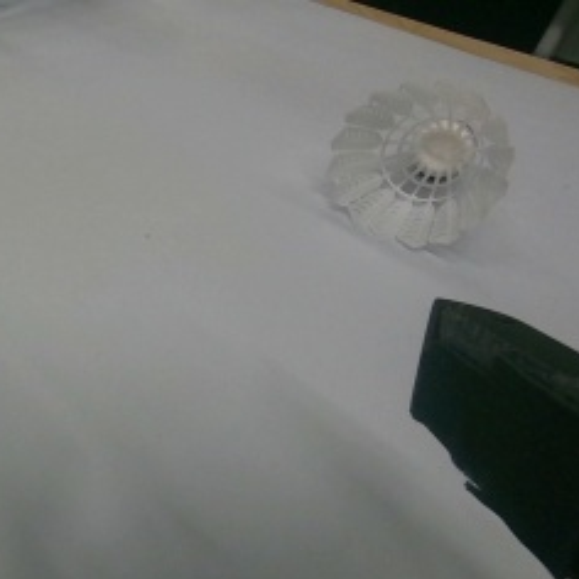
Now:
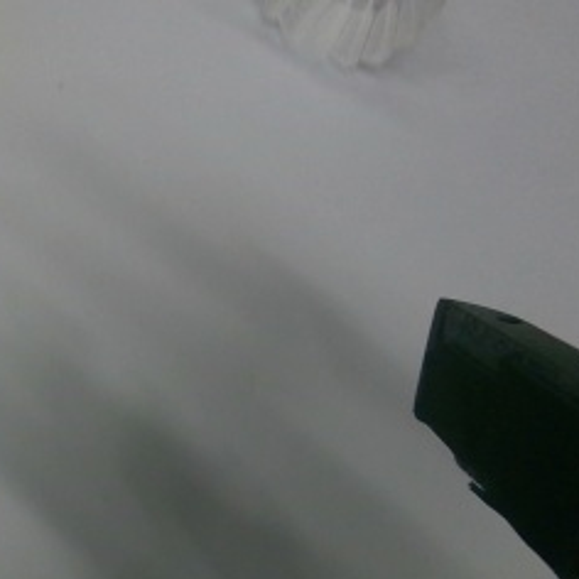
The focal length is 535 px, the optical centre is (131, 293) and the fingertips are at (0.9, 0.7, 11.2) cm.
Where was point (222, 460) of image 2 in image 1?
out of view
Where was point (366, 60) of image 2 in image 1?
[434, 242]
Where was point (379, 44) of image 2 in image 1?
[445, 230]
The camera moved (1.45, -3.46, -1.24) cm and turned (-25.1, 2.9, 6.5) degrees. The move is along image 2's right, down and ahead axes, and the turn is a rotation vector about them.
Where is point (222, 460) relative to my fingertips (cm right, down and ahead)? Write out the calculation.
Same point in image 1: out of view, so can't triangulate
Estimated depth ≈ 15.4 cm
Right of the camera = (x - centre x) · depth / focal length = (222 - 131) · 15.4 / 535 = 2.6 cm
Down from the camera = (y - centre y) · depth / focal length = (460 - 293) · 15.4 / 535 = 4.8 cm
From the fingertips = (right, down, depth) - fingertips = (2.6, 4.8, 15.4) - (0.9, 0.7, 11.2) = (1.7, 4.1, 4.2) cm
Between the fingers? no
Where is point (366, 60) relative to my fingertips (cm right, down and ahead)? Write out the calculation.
Same point in image 1: (434, 242)
Lens distortion: small
With the camera's turn undone = (434, 242) rotated by (25.1, -2.9, -6.5) degrees = (423, -57)
Shift in y = -57 - 60 = -117 px
Pixels from centre = -57 - 293 = -350 px
Depth = (focal length · move down - pixels from centre · move ahead) / shift = (535 · (-3.46) - (-350) · (-1.24)) / (-117) = (-1851.1 - 434) / (-117) = -2285.1 / (-117) = 19.5 cm
Right of the camera = (x - centre x) · depth / focal length = (366 - 131) · 19.5 / 535 = 8.6 cm
Down from the camera = (y - centre y) · depth / focal length = (60 - 293) · 19.5 / 535 = -8.5 cm
From the fingertips = (right, down, depth) - fingertips = (8.6, -8.5, 19.5) - (0.9, 0.7, 11.2) = (7.7, -9.2, 8.3) cm
Between the fingers? no
